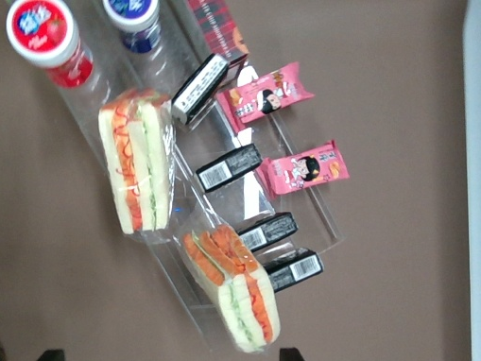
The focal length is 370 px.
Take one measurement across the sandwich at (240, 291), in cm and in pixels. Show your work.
Real span ≈ 14.0 cm
Opposite edges: (204, 232), (271, 343)
Apparent span = sqrt((271 - 204)^2 + (343 - 232)^2) = 130 px
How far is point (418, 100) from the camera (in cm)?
55.9
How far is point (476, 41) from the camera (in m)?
0.559
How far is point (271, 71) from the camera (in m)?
0.541
